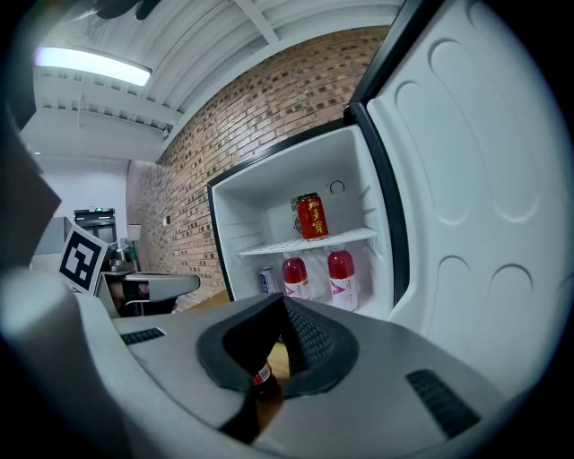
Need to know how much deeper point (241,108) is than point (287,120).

0.107 m

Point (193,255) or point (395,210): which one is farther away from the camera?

Point (193,255)

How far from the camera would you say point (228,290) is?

0.348 m

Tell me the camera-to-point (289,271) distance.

0.346 m

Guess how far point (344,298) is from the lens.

0.292 m

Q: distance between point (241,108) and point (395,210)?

1.115 m

